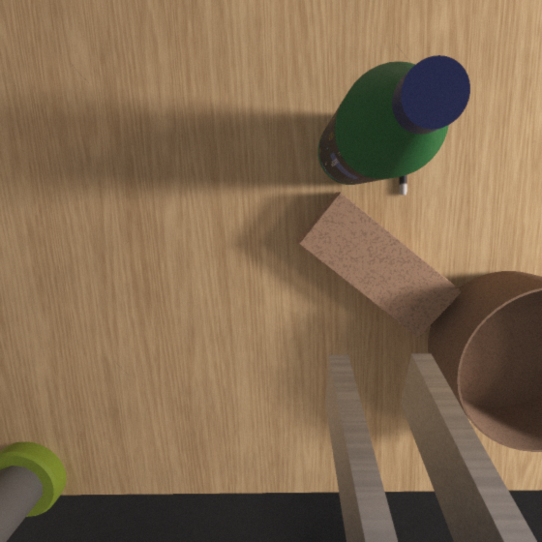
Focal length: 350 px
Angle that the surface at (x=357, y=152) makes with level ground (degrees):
63°
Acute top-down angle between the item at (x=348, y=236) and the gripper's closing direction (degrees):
39°
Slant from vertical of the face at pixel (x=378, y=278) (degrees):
90°
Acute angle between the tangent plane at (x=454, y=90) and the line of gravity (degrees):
90°
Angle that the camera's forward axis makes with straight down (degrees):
12°
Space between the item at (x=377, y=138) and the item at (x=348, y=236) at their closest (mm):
9 mm
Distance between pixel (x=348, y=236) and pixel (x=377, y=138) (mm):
146 mm
